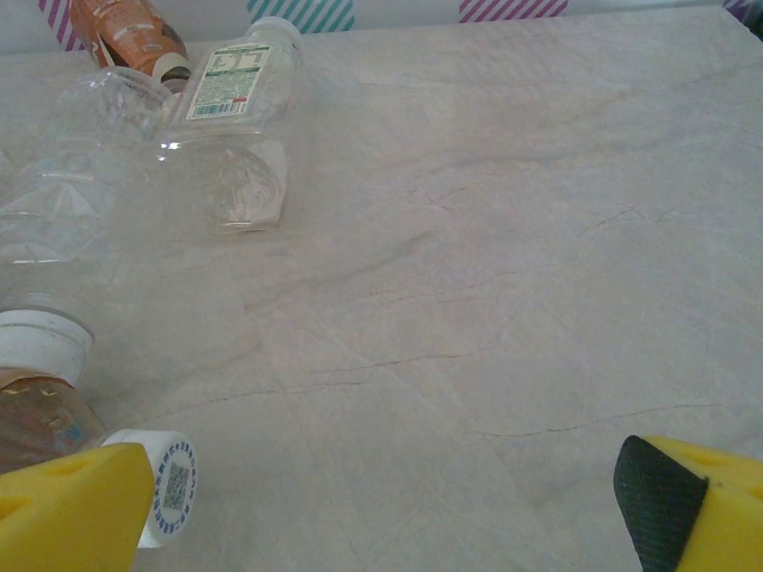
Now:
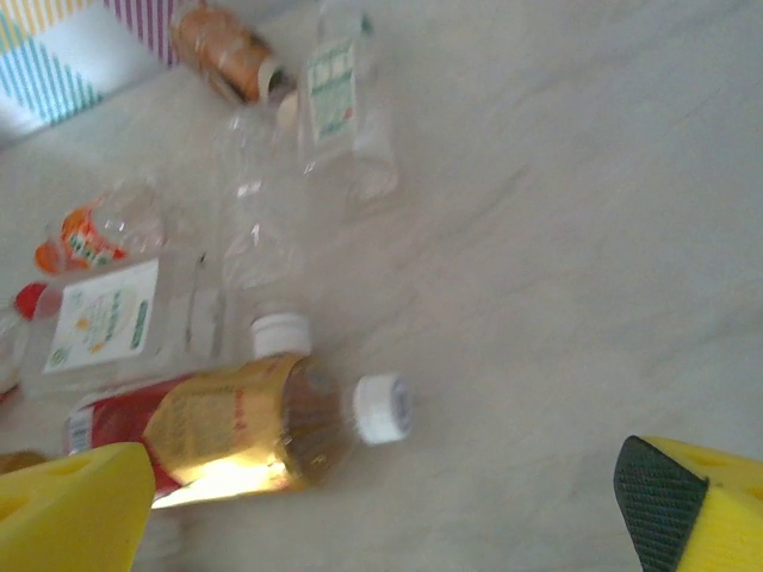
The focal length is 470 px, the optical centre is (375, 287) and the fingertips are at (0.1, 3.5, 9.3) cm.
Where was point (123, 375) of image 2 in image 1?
out of view
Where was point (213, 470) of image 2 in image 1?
out of view
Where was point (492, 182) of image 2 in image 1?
[390, 238]
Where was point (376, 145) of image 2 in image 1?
[264, 145]
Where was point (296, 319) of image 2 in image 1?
[70, 331]
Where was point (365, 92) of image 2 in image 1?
[266, 90]
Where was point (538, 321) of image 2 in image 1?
[409, 407]
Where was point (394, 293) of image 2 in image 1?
[230, 337]
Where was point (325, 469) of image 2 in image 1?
out of view
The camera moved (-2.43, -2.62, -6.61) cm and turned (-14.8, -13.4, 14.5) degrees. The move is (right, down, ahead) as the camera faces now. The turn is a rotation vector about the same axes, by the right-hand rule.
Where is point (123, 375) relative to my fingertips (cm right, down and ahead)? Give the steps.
In image 1: out of view, so can't triangulate
Estimated depth ≈ 26.7 cm
Right of the camera ≈ -14.5 cm
Down from the camera ≈ 5.1 cm
From the fingertips = (right, down, depth) - fingertips = (-14.5, 5.1, 26.7) - (0.1, 3.5, 9.3) = (-14.6, 1.6, 17.4) cm
If I closed now, would that point be between the fingertips? no
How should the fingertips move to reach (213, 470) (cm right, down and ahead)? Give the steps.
In image 1: out of view, so can't triangulate
Estimated depth ≈ 20.8 cm
Right of the camera = (x - centre x) · depth / focal length = (213 - 375) · 20.8 / 470 = -7.2 cm
Down from the camera = (y - centre y) · depth / focal length = (470 - 287) · 20.8 / 470 = 8.1 cm
From the fingertips = (right, down, depth) - fingertips = (-7.2, 8.1, 20.8) - (0.1, 3.5, 9.3) = (-7.3, 4.6, 11.5) cm
If I closed now, would that point be between the fingertips? no
